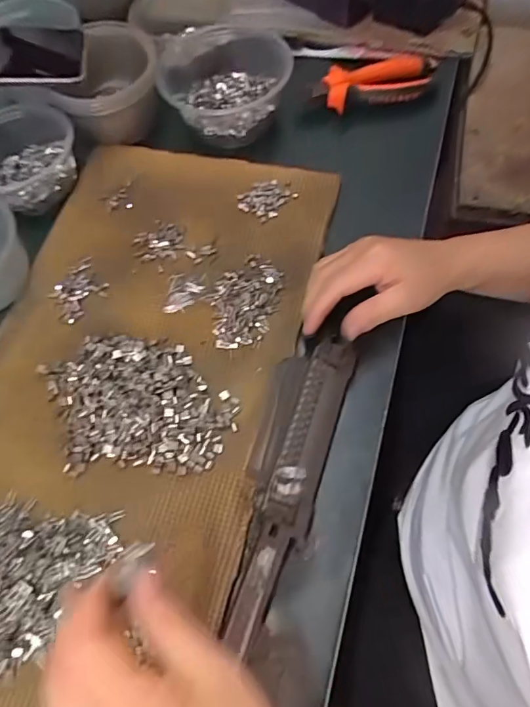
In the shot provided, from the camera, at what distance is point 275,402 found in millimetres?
376

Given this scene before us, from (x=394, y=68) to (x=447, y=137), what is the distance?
9.3cm

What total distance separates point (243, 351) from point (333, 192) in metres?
0.185

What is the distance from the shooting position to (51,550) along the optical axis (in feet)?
1.100

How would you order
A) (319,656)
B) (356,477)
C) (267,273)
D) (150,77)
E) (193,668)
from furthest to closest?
(150,77)
(267,273)
(356,477)
(319,656)
(193,668)

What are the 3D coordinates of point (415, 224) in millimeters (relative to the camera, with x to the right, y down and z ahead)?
(170, -145, 536)

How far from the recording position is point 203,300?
420mm

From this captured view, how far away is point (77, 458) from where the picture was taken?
14.46 inches

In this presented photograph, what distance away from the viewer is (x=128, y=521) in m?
0.347

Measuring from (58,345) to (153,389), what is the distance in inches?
4.23

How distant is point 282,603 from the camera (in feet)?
1.055

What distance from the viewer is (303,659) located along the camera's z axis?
309 mm

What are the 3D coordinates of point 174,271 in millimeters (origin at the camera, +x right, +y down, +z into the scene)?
(-83, -76, 437)

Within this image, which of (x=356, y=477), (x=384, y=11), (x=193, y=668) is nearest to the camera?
(x=193, y=668)

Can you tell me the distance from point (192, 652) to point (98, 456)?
7.40 inches

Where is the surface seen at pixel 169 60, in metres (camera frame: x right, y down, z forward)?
(-0.105, -0.322, 0.521)

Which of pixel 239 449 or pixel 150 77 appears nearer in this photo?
pixel 239 449

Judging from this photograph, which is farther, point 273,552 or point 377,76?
point 377,76

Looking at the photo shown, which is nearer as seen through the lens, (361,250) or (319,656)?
(319,656)

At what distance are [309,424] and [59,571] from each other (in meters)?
0.204

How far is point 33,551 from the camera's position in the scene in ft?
1.094

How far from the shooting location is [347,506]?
35.1cm

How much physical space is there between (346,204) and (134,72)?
27.1 cm
